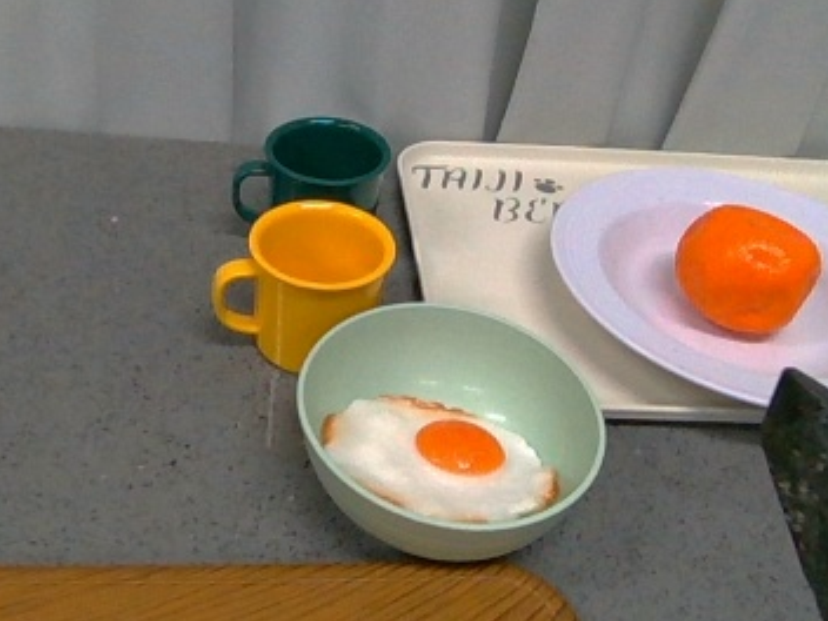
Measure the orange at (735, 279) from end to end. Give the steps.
True span ≈ 6.7 cm
Edge pixels: (710, 318), (777, 218)
Apparent span = √((777 − 710)² + (318 − 218)²) = 120 px
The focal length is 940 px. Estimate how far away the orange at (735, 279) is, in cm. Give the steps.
Distance from the camera = focal length × true span ÷ apparent span = 940 × 6.7 ÷ 120 = 52.5 cm
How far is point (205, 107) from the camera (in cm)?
69.9
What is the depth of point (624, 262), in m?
0.602
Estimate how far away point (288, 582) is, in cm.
38.3
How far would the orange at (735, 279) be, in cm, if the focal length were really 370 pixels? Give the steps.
Distance from the camera = focal length × true span ÷ apparent span = 370 × 6.7 ÷ 120 = 20.7 cm
